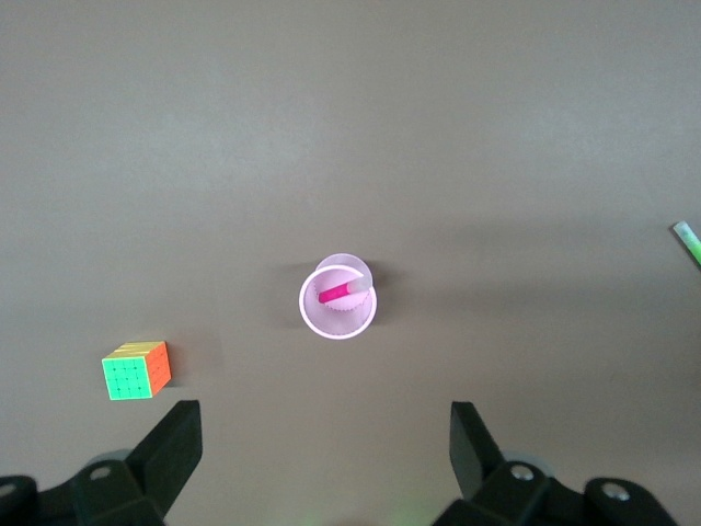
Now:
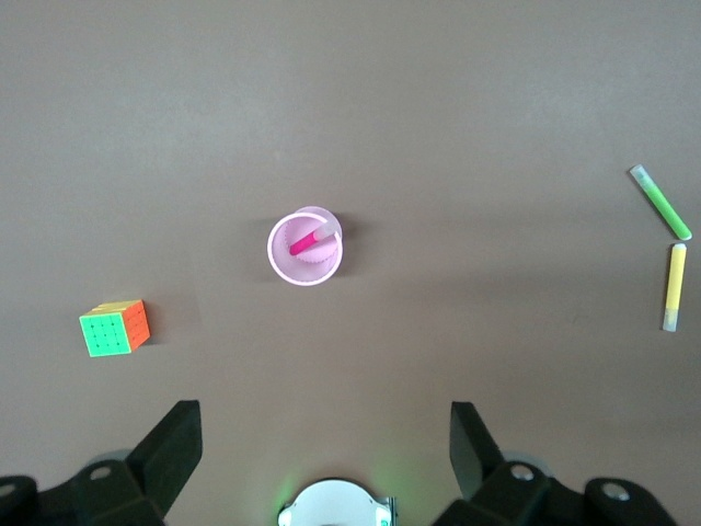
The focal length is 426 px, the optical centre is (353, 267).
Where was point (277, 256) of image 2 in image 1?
[308, 308]
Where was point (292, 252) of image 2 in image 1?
[322, 300]
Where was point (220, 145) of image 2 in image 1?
[253, 189]
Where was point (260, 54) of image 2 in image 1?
[297, 100]
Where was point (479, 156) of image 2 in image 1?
[516, 207]
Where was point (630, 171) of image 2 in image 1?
[673, 227]
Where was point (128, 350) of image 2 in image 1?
[149, 394]
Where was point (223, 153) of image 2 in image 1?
[256, 198]
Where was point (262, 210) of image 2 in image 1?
[292, 256]
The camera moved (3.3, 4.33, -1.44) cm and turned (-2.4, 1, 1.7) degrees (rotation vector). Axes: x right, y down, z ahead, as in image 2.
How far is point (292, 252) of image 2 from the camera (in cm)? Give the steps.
Match in image 1: (322, 300)
Lens distortion: small
Without the rotation = (322, 300) rotated by (2.4, -1, -1.7) degrees = (315, 283)
Parallax in y = 283 - 252 = 31 px
Pixels from centre = 283 - 267 = 16 px
Depth = (focal length * move down - pixels from centre * move ahead) / parallax = (426 * 4.33 - 16 * (-1.44)) / 31 = (1844.58 - (-23.04)) / 31 = 1867.62 / 31 = 60.2 cm
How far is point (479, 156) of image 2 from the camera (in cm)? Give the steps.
Match in image 1: (516, 207)
Lens distortion: small
Without the rotation = (516, 207) rotated by (2.4, -1, -1.7) degrees = (507, 184)
Parallax in x = 507 - 479 = 28 px
Pixels from centre = 507 - 353 = 154 px
Depth = (focal length * move right - pixels from centre * move ahead) / parallax = (426 * 3.3 - 154 * (-1.44)) / 28 = (1405.8 - (-221.76)) / 28 = 1627.56 / 28 = 58.1 cm
